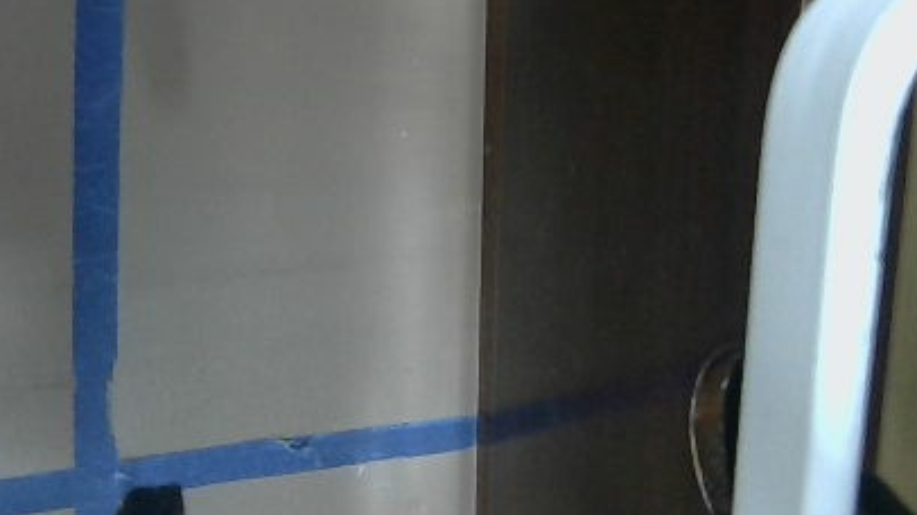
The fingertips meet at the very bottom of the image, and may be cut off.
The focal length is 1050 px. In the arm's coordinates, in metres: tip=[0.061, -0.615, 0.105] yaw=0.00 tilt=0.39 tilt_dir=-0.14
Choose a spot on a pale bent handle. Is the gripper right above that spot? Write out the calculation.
Pale bent handle: at (852, 57)
Spot straight below the gripper: (297, 290)
Error right in the picture ≈ 0.020 m
Error up in the picture ≈ 0.071 m
Picture right, in the arm's axes = (cos(yaw), sin(yaw)) = (cos(0.00), sin(0.00)) = (1.000, 0.000)
Picture up, in the arm's axes = (-sin(yaw), cos(yaw)) = (0.000, 1.000)
Move = error right · picture right + error up · picture up = 0.020 · (1.000, 0.000) + 0.071 · (0.000, 1.000) = (0.020, 0.071) m
New position = tip + move = (0.061, -0.615) + (0.020, 0.071) = (0.081, -0.544) m
Length of the move = √(0.020² + 0.071²) = 0.074 m
Lined up (within 0.02 m)? 0.074 ≥ 0.02, so no
